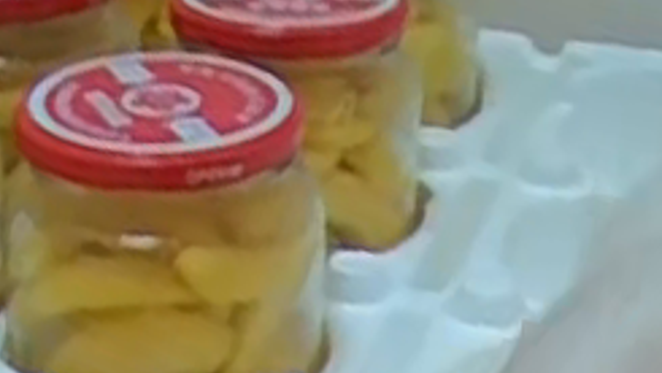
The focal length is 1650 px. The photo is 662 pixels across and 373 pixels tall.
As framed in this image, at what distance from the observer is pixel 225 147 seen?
1.274 feet

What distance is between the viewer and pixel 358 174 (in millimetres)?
503

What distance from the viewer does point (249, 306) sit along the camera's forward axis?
411 millimetres

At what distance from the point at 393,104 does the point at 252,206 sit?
0.11 meters

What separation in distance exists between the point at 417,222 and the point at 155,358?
0.14 metres

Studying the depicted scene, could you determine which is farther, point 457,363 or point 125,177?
point 457,363

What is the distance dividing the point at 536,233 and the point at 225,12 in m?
0.12

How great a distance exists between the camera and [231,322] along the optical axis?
40.8 centimetres

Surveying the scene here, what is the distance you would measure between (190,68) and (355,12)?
7.9 centimetres

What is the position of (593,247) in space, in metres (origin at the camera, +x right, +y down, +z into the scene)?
(0.078, 0.018, 0.494)

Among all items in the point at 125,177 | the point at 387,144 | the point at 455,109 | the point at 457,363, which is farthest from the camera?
the point at 455,109

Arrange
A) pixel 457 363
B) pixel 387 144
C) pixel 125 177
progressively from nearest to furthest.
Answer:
pixel 125 177 → pixel 457 363 → pixel 387 144

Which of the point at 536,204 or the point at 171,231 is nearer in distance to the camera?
the point at 171,231

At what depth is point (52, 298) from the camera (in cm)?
40.7

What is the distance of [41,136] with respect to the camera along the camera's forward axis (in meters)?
0.40

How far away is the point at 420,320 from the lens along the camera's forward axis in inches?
18.34

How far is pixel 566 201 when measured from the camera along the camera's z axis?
529 mm

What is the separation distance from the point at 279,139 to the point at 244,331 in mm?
50

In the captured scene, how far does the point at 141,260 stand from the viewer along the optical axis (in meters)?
0.40

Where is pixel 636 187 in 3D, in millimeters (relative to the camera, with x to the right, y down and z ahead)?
(97, 0, 530)

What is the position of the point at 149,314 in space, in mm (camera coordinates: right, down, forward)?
(-44, 31, 401)

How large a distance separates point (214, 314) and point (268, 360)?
0.088 ft

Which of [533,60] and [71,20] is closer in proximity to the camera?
[71,20]
